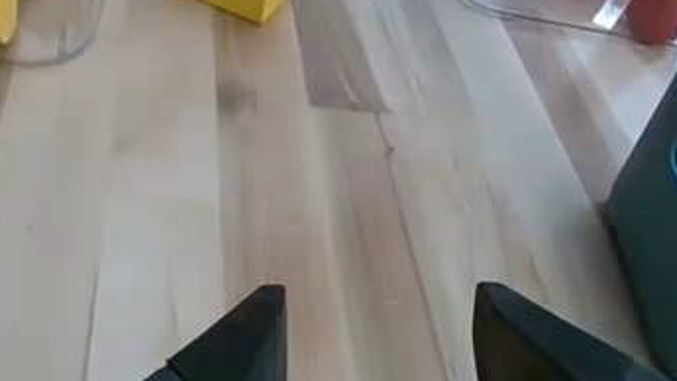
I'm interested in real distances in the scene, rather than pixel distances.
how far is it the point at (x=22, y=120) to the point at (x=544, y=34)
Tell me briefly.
Close to 300 mm.
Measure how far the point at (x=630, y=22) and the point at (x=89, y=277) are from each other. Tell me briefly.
371 mm
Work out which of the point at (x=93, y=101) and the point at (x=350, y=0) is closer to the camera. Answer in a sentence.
The point at (x=93, y=101) is closer.
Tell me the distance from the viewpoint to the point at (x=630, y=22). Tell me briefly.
Depth: 424 mm.
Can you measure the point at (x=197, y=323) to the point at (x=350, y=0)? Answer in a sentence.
It's about 224 mm.
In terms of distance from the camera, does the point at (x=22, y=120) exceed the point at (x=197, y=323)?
yes
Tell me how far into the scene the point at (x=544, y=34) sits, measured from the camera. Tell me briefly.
398 mm from the camera.
